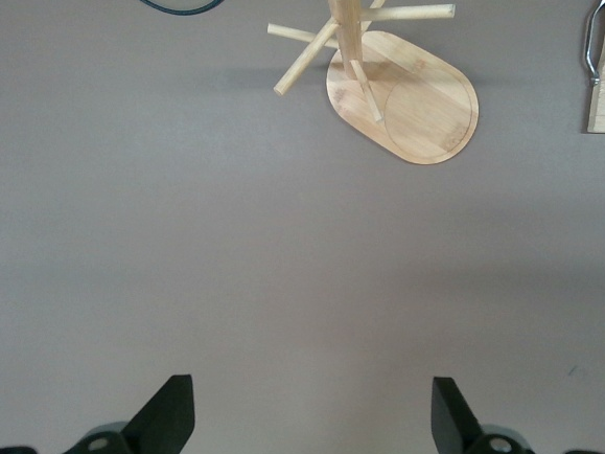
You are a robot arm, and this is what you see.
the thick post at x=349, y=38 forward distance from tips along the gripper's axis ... 222 mm
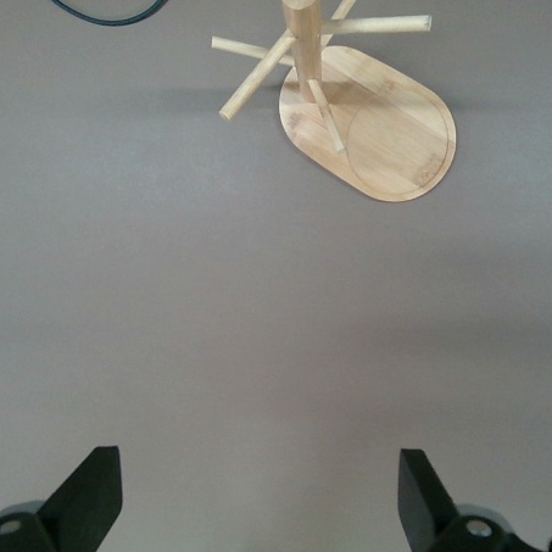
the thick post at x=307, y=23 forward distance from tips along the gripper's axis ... 162 mm
